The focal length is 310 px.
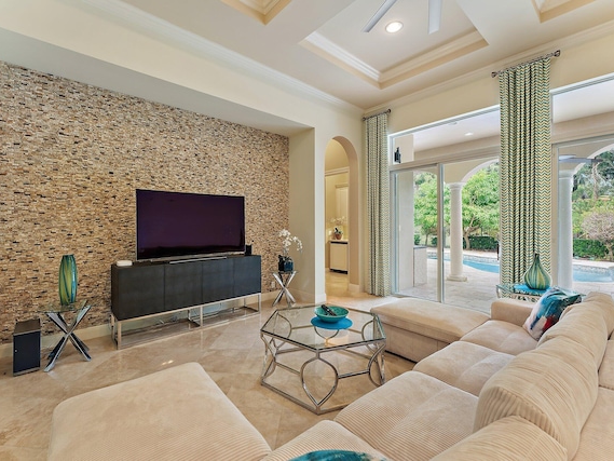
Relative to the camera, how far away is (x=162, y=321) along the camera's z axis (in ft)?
12.3

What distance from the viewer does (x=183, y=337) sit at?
10.9ft

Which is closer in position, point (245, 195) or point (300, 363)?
point (300, 363)

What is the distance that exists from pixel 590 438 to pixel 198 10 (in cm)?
358

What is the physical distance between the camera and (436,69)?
390 centimetres

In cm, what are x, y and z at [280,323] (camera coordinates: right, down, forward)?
(-24, 80, 264)

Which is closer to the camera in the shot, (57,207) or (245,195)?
(57,207)

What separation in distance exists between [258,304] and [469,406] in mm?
3271

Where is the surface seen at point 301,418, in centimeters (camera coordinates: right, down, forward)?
(-4, 119, 194)

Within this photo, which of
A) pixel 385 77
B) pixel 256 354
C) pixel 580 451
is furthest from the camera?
pixel 385 77

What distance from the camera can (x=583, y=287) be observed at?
342 cm

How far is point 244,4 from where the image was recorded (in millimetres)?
2811

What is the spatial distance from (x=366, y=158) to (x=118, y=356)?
4430 mm

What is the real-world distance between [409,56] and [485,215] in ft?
7.58

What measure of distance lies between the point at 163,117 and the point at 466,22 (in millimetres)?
3538

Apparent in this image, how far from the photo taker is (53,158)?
2933 mm

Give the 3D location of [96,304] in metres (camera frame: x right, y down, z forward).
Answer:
(-2.28, 0.81, 3.25)

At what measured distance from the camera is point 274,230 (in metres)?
4.96

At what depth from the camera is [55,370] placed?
99.0 inches

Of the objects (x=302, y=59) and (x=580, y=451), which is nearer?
(x=580, y=451)

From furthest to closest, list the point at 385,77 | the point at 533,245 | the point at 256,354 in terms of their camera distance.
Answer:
the point at 385,77 > the point at 533,245 > the point at 256,354

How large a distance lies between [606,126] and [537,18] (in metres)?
1.28

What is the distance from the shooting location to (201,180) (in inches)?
160
